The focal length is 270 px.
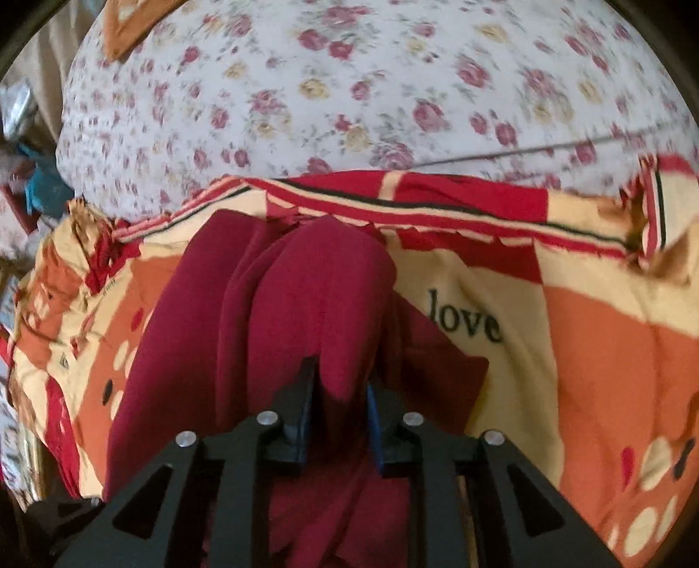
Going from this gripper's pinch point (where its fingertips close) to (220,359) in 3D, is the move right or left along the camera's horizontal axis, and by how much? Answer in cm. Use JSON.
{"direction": "left", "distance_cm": 6.3}

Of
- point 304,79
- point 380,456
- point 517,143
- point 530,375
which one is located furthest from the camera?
point 304,79

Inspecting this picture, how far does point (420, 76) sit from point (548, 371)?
0.24 m

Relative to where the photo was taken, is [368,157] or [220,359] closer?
[220,359]

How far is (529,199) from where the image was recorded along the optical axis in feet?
0.57

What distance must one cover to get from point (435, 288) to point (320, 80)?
0.21 metres

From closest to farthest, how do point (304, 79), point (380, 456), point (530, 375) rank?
point (380, 456), point (530, 375), point (304, 79)

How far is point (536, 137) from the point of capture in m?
0.15

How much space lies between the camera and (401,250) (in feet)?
0.67

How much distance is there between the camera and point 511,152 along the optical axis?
0.17m

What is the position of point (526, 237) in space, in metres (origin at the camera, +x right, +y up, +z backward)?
(0.156, 0.051, -0.178)

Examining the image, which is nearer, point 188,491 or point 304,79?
point 188,491

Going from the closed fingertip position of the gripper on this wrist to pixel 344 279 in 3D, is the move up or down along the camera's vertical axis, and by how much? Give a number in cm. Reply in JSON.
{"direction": "up", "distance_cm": 4.4}

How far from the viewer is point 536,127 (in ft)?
0.47

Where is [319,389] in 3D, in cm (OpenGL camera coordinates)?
(-0.7, -3.5, -9.9)

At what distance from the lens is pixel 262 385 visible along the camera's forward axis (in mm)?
120

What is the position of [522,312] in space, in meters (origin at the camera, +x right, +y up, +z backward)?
(0.122, -0.009, -0.146)

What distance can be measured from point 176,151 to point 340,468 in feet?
1.26

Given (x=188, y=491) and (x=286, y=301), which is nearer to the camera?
(x=188, y=491)

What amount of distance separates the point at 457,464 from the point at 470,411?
2.51 inches

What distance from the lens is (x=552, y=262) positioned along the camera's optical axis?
6.35 inches

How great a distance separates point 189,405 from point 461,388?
147 millimetres

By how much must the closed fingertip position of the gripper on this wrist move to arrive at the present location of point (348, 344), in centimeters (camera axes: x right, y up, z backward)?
(0.3, 2.0, 3.2)

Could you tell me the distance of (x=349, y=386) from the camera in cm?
9.5

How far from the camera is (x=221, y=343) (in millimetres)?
134

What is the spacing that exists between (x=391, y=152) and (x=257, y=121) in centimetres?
14.1

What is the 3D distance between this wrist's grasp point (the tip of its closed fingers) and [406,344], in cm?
3.6
